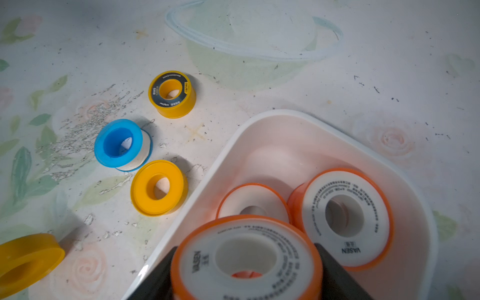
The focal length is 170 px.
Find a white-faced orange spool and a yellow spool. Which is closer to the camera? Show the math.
White-faced orange spool: pixel (320, 199), depth ≈ 13.9 cm
Yellow spool: pixel (174, 106), depth ≈ 20.7 cm
Comparison: 13.9 < 20.7
Answer: white-faced orange spool
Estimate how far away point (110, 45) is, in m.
0.261
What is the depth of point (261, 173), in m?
0.200
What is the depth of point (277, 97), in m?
0.228
